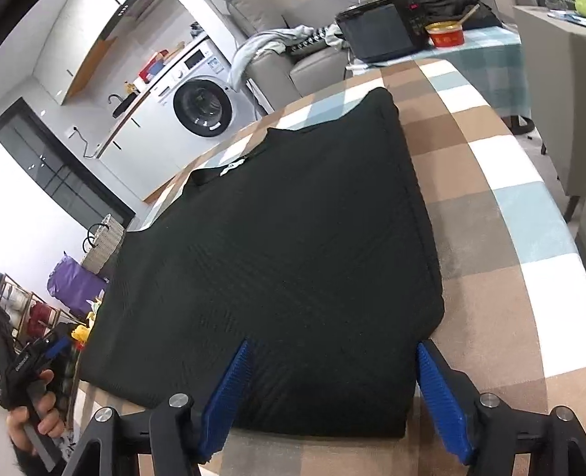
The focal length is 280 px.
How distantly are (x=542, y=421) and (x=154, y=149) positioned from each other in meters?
2.96

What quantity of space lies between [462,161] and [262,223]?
0.597ft

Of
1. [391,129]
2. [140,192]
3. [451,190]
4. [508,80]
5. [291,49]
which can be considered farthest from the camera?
[140,192]

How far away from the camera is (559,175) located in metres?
0.43

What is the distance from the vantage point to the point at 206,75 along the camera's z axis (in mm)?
1713

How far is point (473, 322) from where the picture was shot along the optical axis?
12.0 cm

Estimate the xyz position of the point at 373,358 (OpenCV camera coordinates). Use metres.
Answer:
(0.040, 0.061, 0.127)

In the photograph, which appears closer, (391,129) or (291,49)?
(391,129)

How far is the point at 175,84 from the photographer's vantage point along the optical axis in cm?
180.1

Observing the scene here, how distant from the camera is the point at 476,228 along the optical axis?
0.15 meters

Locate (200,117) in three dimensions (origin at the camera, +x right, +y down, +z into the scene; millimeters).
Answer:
(-755, -970, 1999)

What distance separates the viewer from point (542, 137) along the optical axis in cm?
51.5

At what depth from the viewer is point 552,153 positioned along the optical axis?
1.506 feet

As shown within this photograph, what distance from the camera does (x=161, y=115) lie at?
211.8 cm

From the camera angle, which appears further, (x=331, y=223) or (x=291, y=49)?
(x=291, y=49)

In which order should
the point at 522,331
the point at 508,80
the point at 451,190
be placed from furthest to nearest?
the point at 508,80 > the point at 451,190 > the point at 522,331

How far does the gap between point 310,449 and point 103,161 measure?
342.6 cm

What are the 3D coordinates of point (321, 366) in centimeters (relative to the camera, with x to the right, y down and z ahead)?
(1.4, 6.9, 13.9)

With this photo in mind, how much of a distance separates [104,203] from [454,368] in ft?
11.05

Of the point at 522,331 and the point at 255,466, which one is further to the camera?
the point at 255,466

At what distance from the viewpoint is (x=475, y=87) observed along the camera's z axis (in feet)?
2.15

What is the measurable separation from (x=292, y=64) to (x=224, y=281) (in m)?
1.66

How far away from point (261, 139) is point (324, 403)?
0.45m
